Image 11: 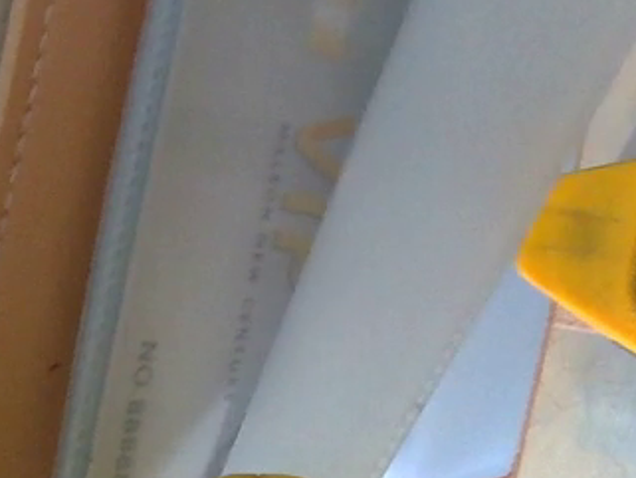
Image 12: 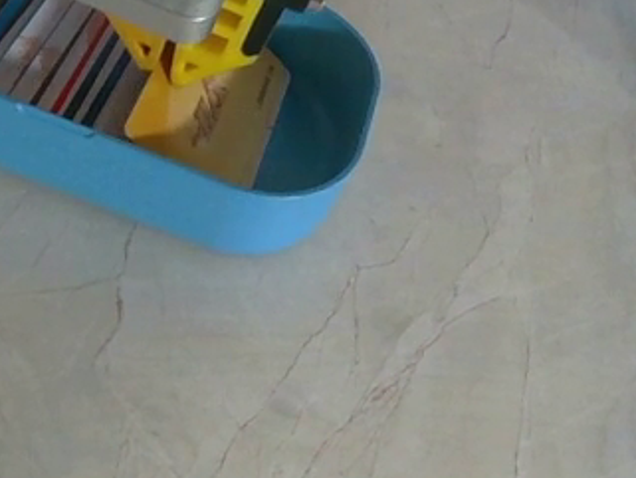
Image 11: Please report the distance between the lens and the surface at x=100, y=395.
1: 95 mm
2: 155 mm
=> 1
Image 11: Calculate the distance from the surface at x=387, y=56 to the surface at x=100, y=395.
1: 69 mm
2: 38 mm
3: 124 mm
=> 1
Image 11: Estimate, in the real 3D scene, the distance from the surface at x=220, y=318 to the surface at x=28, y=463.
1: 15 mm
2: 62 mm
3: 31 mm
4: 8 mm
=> 3
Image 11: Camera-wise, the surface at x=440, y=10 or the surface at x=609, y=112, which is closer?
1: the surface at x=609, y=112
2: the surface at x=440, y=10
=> 2
